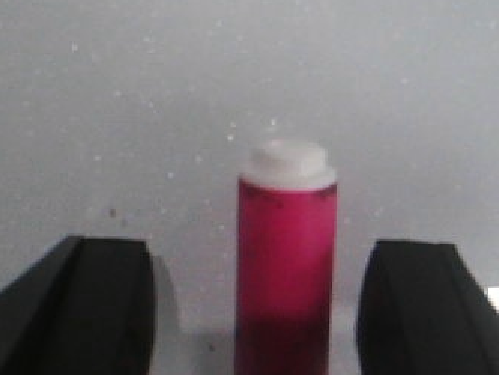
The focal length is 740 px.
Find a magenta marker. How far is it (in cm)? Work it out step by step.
Location: (287, 182)
Edges: (237, 329), (327, 331)
Size in pixels = sqrt((327 - 237)^2 + (331 - 329)^2) = 90 px
Real size: about 1.5 cm
Distance from the camera = focal length * real size / size in pixels = 740 * 1.5 / 90 = 12.3 cm
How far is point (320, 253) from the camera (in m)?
0.117
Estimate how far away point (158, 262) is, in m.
0.128
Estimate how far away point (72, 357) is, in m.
0.086
